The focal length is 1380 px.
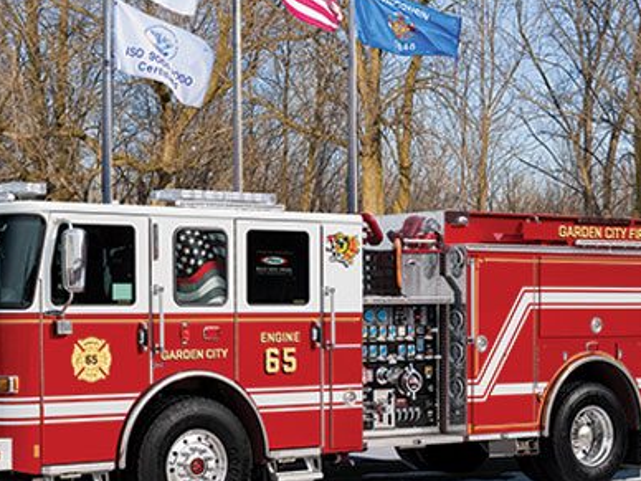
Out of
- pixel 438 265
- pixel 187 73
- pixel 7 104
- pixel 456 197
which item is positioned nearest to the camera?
pixel 438 265

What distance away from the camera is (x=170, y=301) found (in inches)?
407

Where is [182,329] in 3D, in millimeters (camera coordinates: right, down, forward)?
(-1041, 673, 10362)

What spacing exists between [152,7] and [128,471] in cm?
1536

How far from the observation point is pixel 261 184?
3259cm

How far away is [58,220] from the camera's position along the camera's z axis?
9.83m

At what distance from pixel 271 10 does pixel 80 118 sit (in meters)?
3.87

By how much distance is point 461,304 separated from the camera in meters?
12.3

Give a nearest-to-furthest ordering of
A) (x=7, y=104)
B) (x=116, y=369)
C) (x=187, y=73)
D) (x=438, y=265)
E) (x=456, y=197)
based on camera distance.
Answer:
(x=116, y=369), (x=438, y=265), (x=187, y=73), (x=7, y=104), (x=456, y=197)

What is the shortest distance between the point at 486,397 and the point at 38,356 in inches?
176

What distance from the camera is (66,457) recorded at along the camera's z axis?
978 centimetres

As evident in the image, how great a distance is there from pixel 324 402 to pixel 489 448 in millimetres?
2098

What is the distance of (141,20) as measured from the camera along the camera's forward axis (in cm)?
1701

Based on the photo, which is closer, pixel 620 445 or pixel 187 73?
pixel 620 445

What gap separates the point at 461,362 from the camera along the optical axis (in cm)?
1224

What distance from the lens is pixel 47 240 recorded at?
9.75m

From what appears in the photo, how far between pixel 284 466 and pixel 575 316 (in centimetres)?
353

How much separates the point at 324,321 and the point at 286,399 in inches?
29.1

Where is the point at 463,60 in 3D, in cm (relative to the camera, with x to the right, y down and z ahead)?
(368, -465, 3577)

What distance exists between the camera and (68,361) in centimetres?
977

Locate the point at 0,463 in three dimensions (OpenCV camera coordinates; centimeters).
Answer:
(-222, 155, 948)

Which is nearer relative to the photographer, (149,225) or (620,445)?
(149,225)

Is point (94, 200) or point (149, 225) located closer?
point (149, 225)
